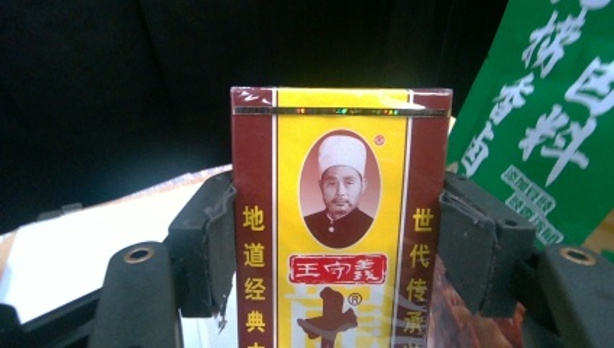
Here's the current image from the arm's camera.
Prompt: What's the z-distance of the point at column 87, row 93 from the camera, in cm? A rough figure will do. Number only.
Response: 91

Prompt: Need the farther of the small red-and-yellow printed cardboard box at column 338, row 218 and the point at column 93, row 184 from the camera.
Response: point at column 93, row 184

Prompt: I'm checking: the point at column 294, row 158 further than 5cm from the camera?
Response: Yep.

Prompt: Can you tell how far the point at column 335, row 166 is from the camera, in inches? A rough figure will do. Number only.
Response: 3

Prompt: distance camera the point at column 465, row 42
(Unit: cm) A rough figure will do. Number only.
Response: 113

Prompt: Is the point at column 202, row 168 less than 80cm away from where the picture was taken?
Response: Nope.

